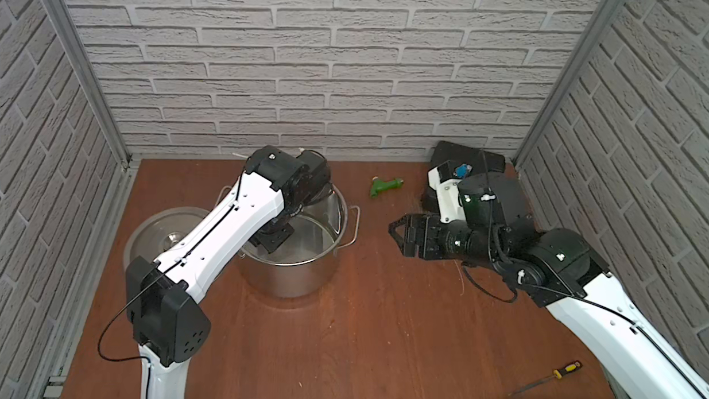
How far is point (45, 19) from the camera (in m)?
0.892
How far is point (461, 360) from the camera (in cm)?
87.2
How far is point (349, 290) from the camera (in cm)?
97.1
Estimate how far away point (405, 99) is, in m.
1.113
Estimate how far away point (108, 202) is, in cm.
118.1
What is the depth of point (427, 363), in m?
0.864
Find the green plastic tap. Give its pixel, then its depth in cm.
(378, 185), 115.5 cm
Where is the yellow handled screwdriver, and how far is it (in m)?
(556, 375), 0.845 m
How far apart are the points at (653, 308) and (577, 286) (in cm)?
53.9
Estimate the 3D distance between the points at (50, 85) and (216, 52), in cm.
37.1
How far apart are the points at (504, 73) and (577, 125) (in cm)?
21.8
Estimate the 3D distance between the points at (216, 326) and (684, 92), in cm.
99.2
